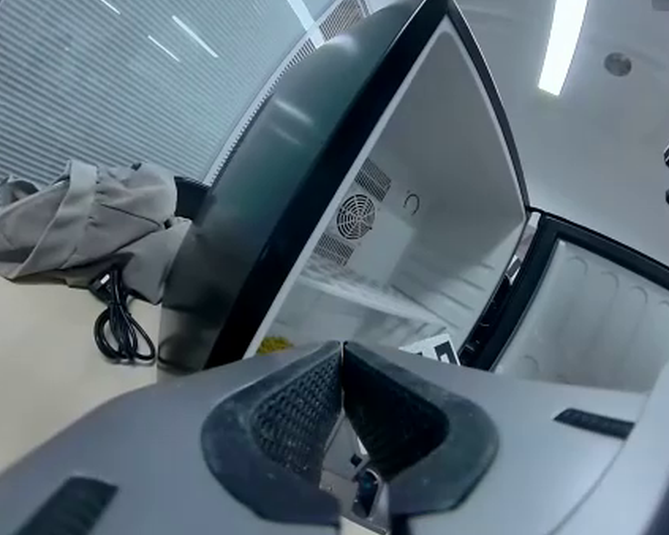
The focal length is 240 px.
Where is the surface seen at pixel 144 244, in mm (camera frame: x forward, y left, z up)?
(334, 312, 26)

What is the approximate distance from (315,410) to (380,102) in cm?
16.1

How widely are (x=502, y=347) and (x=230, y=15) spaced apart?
1418 millimetres

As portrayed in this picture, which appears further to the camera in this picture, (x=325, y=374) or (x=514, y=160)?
(x=514, y=160)

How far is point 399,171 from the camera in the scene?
15.88 inches

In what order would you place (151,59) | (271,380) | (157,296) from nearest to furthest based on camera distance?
1. (271,380)
2. (157,296)
3. (151,59)

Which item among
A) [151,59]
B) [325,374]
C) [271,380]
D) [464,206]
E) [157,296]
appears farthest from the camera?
[151,59]

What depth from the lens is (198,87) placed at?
2.464 ft

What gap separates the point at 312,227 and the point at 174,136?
42.94 inches

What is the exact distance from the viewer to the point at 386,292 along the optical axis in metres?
0.42

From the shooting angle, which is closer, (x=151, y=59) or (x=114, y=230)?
(x=114, y=230)

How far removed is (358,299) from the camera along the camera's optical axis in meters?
0.24

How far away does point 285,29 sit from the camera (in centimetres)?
81.1

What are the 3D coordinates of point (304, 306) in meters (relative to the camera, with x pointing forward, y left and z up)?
(0.433, 0.054, -0.071)

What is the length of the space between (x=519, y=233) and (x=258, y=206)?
0.42 meters

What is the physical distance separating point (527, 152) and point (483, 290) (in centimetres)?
288.7

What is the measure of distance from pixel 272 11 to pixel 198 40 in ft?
1.32

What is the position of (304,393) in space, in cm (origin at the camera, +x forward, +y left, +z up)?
(8.6, 1.1, -4.7)

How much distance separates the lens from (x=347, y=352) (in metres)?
0.10

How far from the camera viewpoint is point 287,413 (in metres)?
0.08

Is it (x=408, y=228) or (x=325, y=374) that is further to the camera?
(x=408, y=228)

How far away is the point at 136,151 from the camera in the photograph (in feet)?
2.41

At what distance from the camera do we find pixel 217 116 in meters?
0.88
